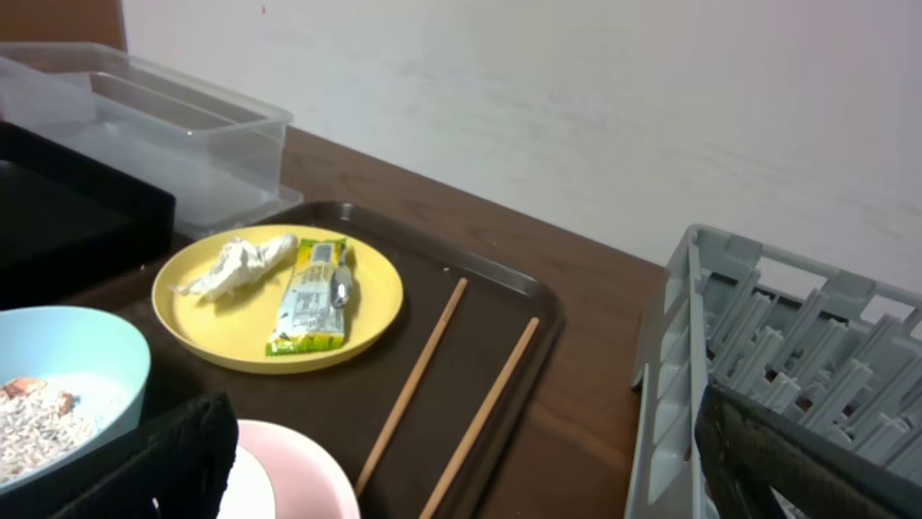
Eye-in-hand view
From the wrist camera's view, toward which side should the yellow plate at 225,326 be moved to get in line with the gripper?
Right
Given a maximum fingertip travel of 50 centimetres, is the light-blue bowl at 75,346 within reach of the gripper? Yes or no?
Yes
